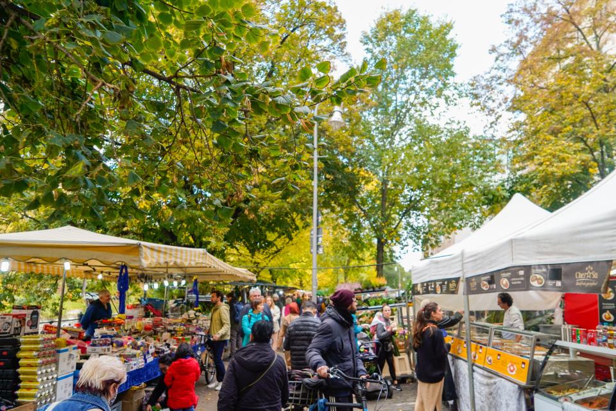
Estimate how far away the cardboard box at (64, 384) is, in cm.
626.2
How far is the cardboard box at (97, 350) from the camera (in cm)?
717.2
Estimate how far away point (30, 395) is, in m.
5.609
